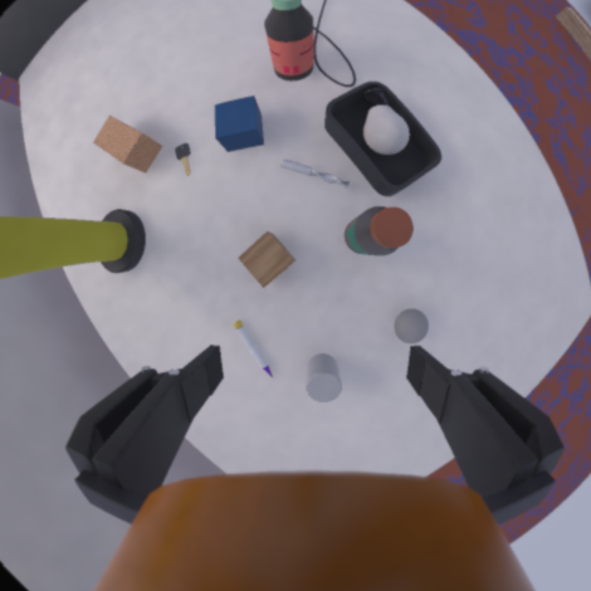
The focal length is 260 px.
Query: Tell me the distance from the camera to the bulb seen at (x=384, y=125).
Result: About 218 mm
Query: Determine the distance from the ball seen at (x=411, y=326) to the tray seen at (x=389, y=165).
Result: About 194 mm
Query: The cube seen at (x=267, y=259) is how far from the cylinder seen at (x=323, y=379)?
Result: About 140 mm
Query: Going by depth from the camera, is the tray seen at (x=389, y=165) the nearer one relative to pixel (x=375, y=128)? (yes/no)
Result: No
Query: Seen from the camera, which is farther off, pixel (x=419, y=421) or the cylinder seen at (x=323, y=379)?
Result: Pixel (x=419, y=421)
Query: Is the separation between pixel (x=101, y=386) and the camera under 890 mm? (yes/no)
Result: Yes
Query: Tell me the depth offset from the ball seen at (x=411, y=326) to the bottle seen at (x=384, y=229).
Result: About -96 mm
